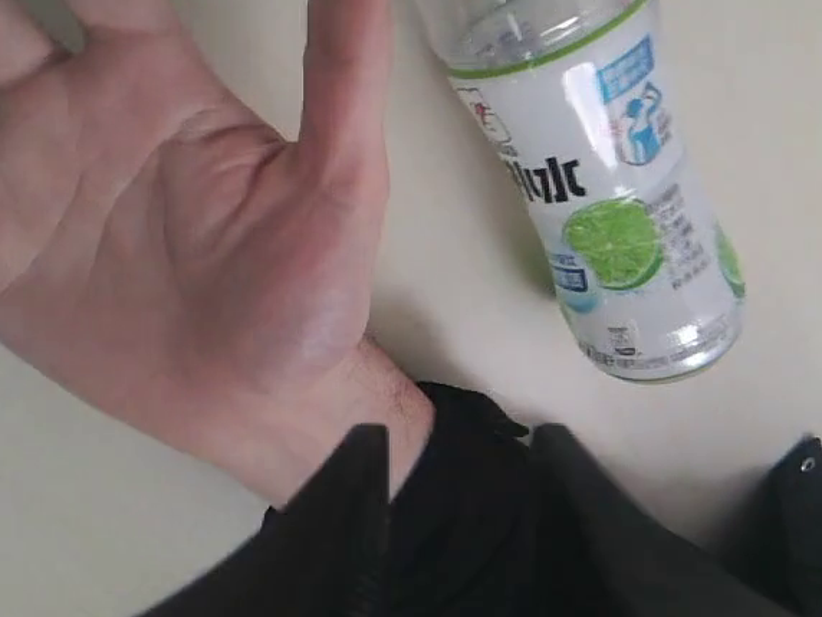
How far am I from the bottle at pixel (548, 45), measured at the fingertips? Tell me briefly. The gap is 0.127 m.
